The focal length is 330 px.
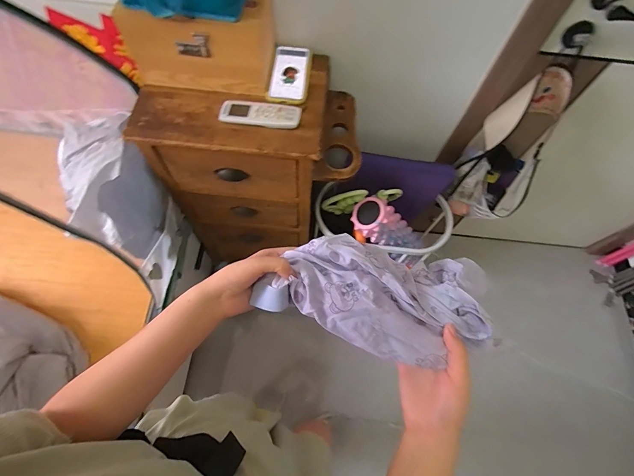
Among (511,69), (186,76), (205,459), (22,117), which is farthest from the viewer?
(22,117)

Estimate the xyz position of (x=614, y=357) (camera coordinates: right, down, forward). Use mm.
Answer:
(1304, 523, 1455)

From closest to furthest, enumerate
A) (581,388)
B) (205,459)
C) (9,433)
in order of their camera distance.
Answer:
(9,433) < (205,459) < (581,388)

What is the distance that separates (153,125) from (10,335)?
56.1 centimetres

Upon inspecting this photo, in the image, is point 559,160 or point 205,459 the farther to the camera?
point 559,160

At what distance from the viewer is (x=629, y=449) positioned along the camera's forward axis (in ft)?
4.428

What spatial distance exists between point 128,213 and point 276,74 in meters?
0.466

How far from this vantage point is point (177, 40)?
61.4 cm

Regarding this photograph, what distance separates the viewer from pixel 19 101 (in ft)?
3.347

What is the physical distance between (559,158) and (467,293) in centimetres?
137.8

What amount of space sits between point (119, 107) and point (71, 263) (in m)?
0.493

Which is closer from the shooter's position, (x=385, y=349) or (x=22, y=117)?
(x=385, y=349)

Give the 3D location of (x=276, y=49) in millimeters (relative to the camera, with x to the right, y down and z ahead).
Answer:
(-92, -428, 756)

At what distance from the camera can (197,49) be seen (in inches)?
24.84

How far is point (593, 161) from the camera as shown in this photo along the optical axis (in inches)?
51.21

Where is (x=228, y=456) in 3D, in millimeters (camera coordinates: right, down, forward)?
(-102, 252, 384)

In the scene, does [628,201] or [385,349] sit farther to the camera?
[628,201]

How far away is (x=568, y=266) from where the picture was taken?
1.632 m

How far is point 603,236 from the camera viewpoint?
4.752 ft

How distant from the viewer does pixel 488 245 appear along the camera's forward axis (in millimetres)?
1596

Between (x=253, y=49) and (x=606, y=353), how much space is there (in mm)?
1869

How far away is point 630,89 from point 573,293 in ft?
3.056

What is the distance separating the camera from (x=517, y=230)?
154.6 cm
